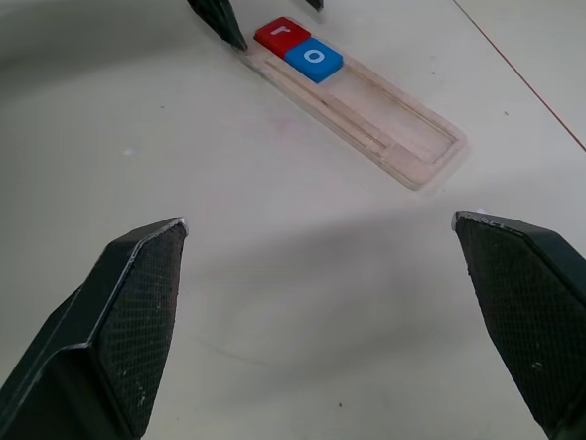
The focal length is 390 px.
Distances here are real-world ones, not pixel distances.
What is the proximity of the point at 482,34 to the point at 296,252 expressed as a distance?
0.239 m

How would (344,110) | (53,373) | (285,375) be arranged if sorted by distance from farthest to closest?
(344,110), (285,375), (53,373)

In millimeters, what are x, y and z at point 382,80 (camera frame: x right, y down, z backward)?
(60, -94, -263)

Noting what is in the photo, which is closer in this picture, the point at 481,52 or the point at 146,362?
the point at 146,362

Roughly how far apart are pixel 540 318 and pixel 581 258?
12 mm

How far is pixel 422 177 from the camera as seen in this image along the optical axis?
223 mm

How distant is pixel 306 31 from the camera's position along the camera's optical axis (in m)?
0.281

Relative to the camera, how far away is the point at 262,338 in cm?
16.7

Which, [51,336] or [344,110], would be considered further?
[344,110]

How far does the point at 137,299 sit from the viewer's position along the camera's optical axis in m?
0.069

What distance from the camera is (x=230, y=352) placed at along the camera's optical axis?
0.534ft

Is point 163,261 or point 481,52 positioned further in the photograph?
point 481,52

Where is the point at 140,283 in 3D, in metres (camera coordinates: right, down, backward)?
(-0.028, 0.012, -0.071)

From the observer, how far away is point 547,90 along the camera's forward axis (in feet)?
0.880

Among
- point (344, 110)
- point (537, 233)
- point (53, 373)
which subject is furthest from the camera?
point (344, 110)

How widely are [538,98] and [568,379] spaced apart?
25.6 cm

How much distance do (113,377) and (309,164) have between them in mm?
176

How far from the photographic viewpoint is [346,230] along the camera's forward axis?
0.199m

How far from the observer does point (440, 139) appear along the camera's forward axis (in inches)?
9.42

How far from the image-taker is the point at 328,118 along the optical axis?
0.243m

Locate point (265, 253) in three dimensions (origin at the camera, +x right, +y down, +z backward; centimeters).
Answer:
(-1.3, 1.6, -18.7)

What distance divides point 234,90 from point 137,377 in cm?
21.3

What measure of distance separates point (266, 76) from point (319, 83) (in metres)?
0.035
